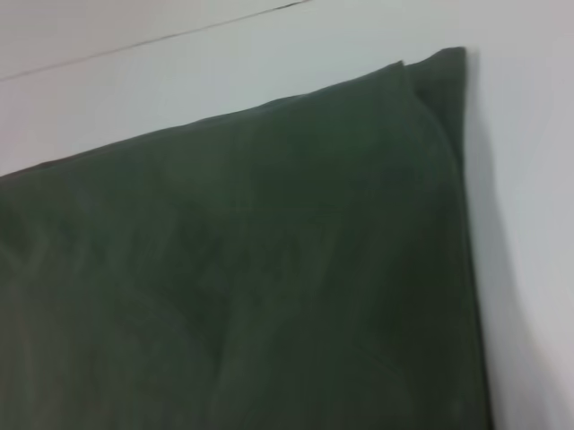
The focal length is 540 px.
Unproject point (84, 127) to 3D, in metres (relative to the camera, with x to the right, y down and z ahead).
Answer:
(-0.166, -0.072, 0.439)

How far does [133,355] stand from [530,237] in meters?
0.211

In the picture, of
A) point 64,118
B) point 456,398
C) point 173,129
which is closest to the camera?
point 456,398

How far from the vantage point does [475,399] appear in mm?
216

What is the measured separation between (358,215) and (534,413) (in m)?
0.115

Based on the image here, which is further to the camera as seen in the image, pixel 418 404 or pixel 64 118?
pixel 64 118

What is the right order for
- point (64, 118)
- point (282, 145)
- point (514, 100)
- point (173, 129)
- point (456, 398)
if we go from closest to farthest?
point (456, 398), point (514, 100), point (282, 145), point (173, 129), point (64, 118)

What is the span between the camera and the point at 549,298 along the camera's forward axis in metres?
0.221

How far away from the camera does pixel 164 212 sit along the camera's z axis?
33.8 centimetres

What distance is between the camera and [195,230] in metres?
0.319

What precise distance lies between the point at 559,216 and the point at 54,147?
0.378 m

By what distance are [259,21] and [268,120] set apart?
10.8 cm

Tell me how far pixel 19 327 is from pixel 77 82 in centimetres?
22.5

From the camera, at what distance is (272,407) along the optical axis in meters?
0.246

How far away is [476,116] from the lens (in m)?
0.275

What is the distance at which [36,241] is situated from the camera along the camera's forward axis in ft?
1.279

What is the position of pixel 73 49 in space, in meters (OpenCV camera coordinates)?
(-0.203, -0.156, 0.510)

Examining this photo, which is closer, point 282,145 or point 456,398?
point 456,398

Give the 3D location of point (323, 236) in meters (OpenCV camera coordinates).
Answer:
(0.016, 0.010, 0.276)

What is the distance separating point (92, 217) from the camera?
36.9 centimetres

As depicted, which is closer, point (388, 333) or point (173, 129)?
point (388, 333)

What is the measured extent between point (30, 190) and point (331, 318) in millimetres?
281

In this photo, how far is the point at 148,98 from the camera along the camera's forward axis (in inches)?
16.46
